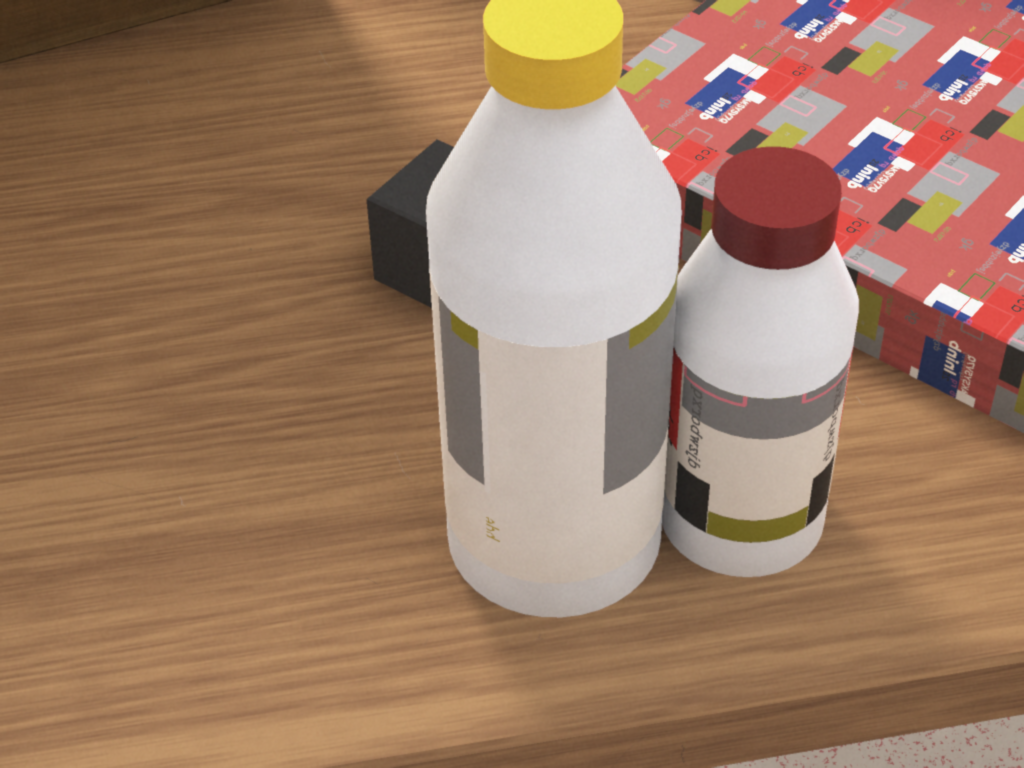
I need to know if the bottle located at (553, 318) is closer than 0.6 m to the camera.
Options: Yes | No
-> Yes
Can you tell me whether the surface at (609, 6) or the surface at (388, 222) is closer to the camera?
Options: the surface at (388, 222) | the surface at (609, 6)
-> the surface at (609, 6)
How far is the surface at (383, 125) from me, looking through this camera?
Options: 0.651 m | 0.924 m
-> 0.651 m
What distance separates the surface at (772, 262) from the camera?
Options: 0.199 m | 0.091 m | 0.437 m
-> 0.437 m
